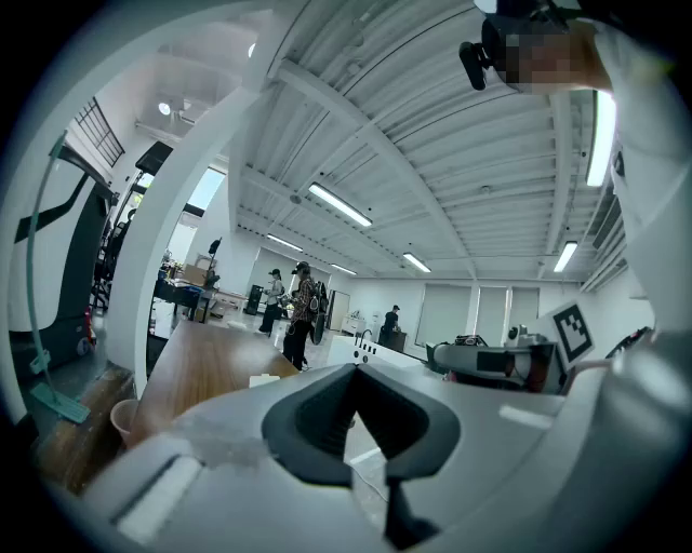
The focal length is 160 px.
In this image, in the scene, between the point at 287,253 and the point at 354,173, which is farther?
the point at 287,253

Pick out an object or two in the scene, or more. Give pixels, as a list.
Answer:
- pack (262, 380)

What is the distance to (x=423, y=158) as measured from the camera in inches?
60.00

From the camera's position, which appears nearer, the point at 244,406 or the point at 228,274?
the point at 244,406

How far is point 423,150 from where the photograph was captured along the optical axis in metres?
1.428

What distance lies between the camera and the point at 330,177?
2.193 m

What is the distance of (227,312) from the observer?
386.9 cm

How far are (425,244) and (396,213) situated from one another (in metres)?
1.215

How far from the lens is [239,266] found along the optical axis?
4.778 meters

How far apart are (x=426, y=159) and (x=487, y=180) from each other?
810mm

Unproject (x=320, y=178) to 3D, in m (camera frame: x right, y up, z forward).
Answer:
(-0.456, 1.554, 2.255)

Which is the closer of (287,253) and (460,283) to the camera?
(460,283)

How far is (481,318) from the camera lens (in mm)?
3536

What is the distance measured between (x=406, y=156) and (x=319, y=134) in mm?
1039

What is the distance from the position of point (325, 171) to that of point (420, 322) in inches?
175.05

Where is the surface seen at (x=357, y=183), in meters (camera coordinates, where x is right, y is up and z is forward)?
(0.103, 1.431, 2.205)

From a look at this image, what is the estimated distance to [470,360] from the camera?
0.134 m

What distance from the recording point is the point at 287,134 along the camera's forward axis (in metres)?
1.556
